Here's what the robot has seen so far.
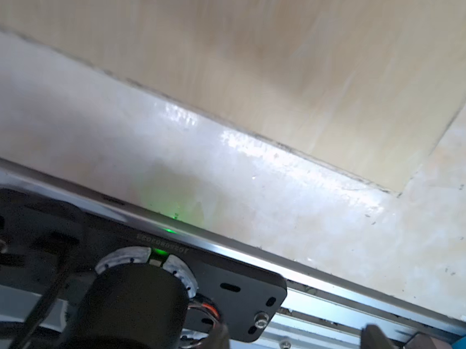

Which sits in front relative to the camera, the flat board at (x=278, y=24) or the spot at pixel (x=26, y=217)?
flat board at (x=278, y=24)
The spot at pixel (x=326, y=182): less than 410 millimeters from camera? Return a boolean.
true
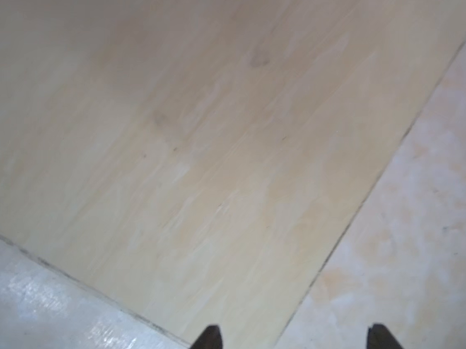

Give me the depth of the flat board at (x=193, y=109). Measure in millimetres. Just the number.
225
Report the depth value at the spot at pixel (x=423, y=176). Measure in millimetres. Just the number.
264
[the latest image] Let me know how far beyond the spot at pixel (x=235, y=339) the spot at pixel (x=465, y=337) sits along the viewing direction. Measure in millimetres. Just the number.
45
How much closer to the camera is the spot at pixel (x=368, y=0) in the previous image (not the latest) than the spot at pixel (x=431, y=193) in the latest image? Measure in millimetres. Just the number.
135
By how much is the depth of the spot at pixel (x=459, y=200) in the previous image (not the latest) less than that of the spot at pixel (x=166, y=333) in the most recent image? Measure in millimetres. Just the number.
46
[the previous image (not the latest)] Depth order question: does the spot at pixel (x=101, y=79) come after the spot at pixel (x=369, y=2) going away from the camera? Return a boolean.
true
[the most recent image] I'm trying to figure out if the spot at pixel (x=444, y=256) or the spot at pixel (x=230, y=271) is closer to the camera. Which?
spot at pixel (x=230, y=271)
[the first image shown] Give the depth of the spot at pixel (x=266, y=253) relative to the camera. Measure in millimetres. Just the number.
214
